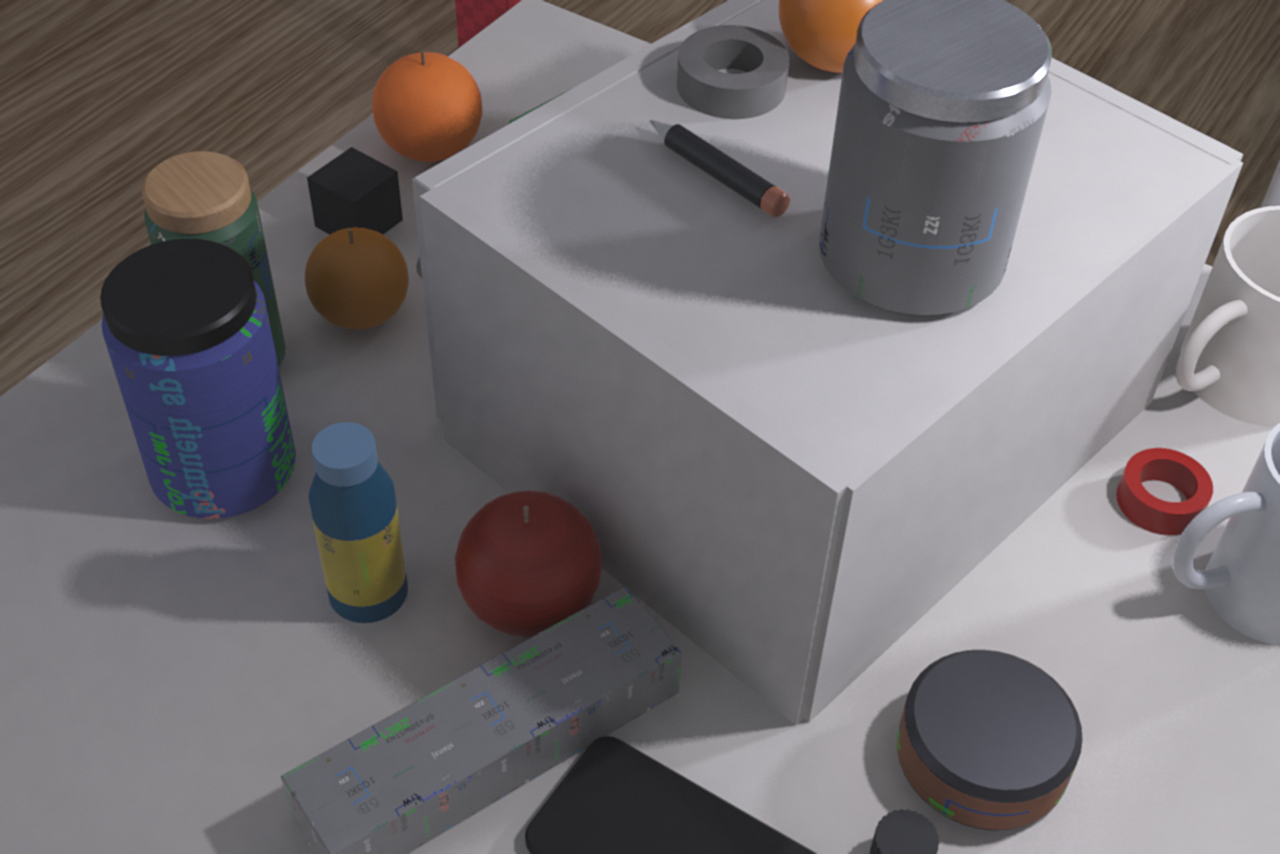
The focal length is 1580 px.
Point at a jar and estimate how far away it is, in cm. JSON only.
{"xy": [933, 151], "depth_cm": 65.9}
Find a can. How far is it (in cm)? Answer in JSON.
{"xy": [988, 739], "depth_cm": 75.0}
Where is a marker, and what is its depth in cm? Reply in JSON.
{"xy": [723, 168], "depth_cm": 78.7}
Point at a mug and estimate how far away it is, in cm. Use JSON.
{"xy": [1242, 551], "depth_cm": 81.2}
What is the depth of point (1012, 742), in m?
0.749
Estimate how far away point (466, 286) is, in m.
0.799
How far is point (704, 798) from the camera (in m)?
0.755
